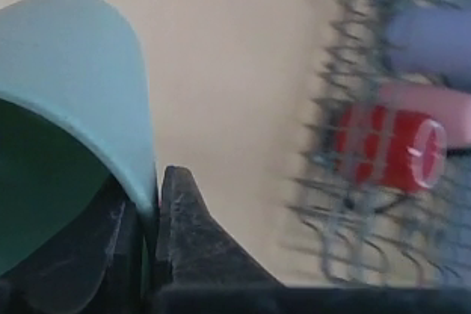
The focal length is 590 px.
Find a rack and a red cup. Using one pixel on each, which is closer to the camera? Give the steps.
Rack: pixel (453, 234), depth: about 88.8 cm
Red cup: pixel (387, 147), depth: about 59.5 cm
Comparison: 59.5 < 88.8
Answer: red cup
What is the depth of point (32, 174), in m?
0.184
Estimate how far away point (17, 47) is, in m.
0.133
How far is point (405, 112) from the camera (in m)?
0.616
